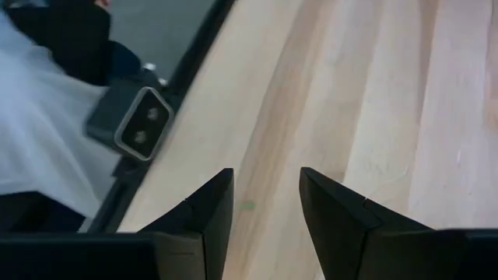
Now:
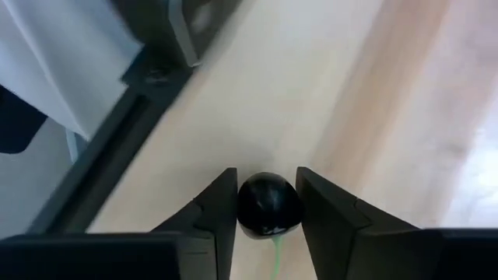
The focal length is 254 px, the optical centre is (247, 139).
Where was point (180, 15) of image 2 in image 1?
[124, 142]
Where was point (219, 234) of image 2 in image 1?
on the gripper
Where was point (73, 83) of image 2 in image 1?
[87, 183]
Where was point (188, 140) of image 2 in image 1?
[152, 204]
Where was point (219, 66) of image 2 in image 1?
[167, 155]
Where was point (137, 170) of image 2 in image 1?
[123, 228]
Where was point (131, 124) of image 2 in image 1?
[119, 201]
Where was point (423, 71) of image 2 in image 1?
[303, 127]
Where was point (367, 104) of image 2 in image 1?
[265, 157]
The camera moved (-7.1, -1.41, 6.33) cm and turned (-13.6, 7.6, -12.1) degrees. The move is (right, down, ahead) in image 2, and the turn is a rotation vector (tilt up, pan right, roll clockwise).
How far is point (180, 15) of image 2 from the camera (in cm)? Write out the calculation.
Same point in image 1: (124, 142)
Lens distortion: small
With the camera's turn undone = (124, 142) rotated by (13.6, -7.6, 12.1) degrees = (82, 45)
Shift in x = 82 - 180 = -98 px
Pixels from centre = 82 - 247 = -165 px
Depth = (focal length * move right - pixels from centre * move ahead) / shift = (254 * (-7.1) - (-165) * 6.33) / (-98) = (-1803.4 - (-1044.45)) / (-98) = -758.95 / (-98) = 7.7 cm
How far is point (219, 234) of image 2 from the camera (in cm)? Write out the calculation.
Same point in image 1: it moves with the camera, so can't triangulate
Depth by eye ~ 6.5 cm
